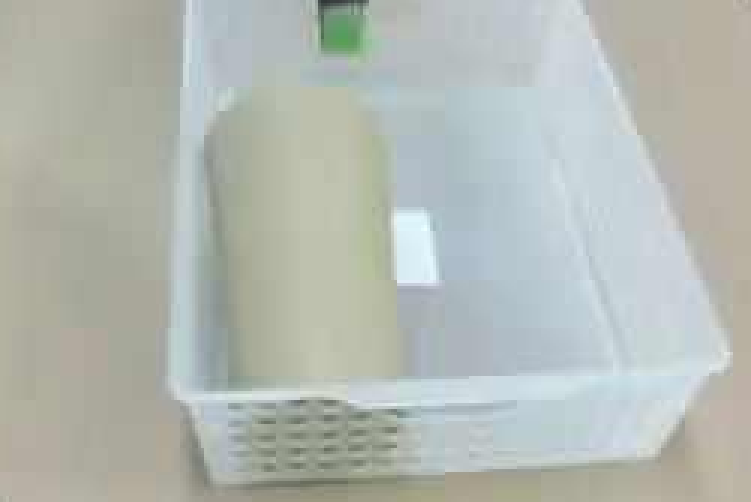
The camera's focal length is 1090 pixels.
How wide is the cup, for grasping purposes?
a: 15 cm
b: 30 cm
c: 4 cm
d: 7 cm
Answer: d
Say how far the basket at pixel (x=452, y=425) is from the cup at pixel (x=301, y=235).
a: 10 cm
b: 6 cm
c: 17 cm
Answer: a
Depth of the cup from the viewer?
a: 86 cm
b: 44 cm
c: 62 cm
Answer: b
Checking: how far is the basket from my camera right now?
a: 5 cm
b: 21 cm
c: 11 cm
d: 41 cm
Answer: d
